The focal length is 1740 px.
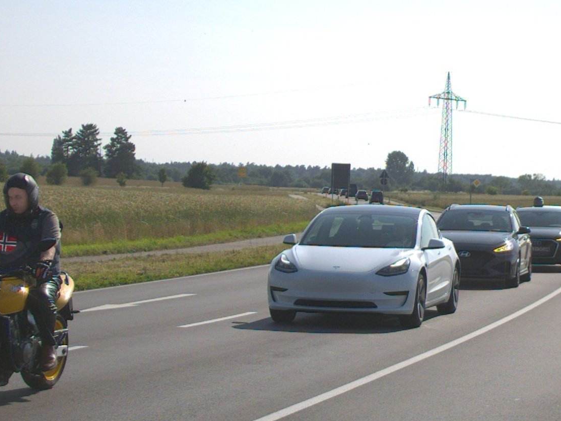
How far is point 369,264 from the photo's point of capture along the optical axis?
2061 centimetres

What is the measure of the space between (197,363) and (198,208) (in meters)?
48.9

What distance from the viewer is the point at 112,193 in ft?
211

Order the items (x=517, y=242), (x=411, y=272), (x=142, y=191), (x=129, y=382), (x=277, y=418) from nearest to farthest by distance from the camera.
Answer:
1. (x=277, y=418)
2. (x=129, y=382)
3. (x=411, y=272)
4. (x=517, y=242)
5. (x=142, y=191)

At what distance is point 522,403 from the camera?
1321cm

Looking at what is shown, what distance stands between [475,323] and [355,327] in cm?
184

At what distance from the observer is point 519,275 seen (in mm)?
30800

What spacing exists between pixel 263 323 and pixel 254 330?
0.95 metres

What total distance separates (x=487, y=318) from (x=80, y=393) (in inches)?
400

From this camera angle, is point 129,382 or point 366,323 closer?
point 129,382

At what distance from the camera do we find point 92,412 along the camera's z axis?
476 inches

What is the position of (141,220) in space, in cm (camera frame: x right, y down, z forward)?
(-453, 31, 5684)

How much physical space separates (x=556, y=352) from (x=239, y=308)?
666 centimetres

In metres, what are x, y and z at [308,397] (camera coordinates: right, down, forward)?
(0.21, 1.41, 13.16)

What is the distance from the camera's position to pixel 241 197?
71.8m

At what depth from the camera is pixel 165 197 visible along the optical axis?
6173 centimetres

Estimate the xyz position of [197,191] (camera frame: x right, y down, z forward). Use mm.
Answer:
(-3183, -714, 67060)

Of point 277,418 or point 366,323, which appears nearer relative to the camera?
point 277,418

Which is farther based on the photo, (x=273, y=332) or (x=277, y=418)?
(x=273, y=332)

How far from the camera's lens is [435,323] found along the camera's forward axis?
2089cm

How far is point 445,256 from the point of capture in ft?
71.3

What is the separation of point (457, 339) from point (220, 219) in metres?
48.1

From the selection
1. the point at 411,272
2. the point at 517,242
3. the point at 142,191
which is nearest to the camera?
the point at 411,272
